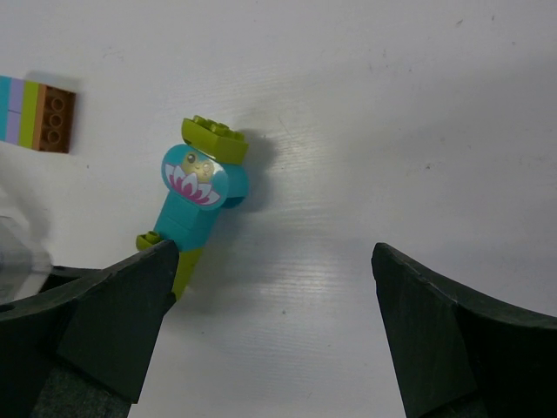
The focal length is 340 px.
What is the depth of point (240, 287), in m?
0.296
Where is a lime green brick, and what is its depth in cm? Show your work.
Position in the image: (31, 87)
Opposite edges: (24, 147), (32, 82)
Apparent size = √((32 - 24)² + (147 - 82)²) = 65 px
Physical size ≈ 6.2 cm
Depth = focal length · physical size / apparent size = 340 · 6.2 / 65 = 32.4 cm
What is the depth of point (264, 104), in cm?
27.6
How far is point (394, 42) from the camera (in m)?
0.241
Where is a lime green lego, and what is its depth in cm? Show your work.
Position in the image: (213, 138)
Opposite edges: (182, 123), (244, 154)
Apparent size = √((244 - 182)² + (154 - 123)²) = 69 px
Physical size ≈ 5.0 cm
Depth = focal length · physical size / apparent size = 340 · 5.0 / 69 = 24.6 cm
